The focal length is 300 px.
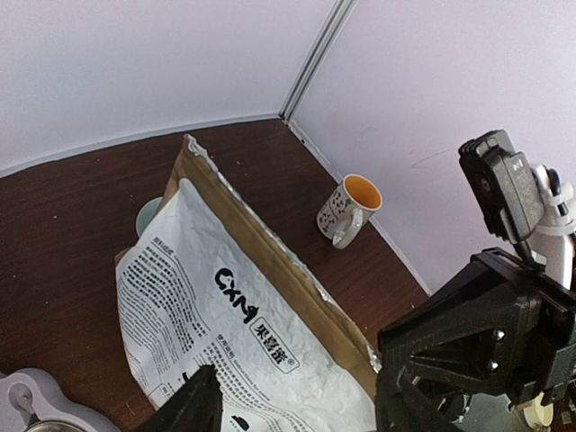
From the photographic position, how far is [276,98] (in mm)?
797

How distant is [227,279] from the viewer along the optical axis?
0.201 m

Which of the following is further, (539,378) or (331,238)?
(331,238)

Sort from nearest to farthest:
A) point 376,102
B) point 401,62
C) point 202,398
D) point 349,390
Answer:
1. point 202,398
2. point 349,390
3. point 401,62
4. point 376,102

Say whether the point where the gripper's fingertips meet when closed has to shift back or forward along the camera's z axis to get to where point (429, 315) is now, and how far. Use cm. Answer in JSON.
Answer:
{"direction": "forward", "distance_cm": 5.9}

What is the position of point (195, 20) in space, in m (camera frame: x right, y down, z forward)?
(-0.188, -0.387, 0.461)

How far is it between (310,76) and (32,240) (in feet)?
2.457

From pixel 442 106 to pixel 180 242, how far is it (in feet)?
1.933

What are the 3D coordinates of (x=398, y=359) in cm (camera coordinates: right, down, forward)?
(5.5, 7.2, 14.5)

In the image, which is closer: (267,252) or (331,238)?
(267,252)

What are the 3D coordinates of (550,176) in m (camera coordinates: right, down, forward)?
(0.124, -0.024, 0.110)

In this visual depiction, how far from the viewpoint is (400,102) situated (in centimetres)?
62.6

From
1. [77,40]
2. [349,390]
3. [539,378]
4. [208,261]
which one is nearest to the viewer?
[539,378]

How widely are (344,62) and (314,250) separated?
0.480 m

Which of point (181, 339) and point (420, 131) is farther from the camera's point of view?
point (420, 131)

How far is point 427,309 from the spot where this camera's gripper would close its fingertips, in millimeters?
95

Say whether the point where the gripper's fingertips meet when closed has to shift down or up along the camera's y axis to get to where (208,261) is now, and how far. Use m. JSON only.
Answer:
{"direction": "up", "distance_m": 0.027}

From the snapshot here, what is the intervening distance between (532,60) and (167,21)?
681 millimetres

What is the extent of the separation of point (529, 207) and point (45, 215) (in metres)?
0.594

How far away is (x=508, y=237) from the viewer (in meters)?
0.126

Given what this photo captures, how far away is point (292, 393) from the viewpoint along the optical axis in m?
0.188

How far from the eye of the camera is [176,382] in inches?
8.33

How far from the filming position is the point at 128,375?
32.4 centimetres

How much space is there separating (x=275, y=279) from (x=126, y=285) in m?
0.133

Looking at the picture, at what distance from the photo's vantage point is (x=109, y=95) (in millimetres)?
467

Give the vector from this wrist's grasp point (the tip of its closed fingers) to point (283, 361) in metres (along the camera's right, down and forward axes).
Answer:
(-0.009, 0.037, 0.095)

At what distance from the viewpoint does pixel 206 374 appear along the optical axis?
0.274 ft
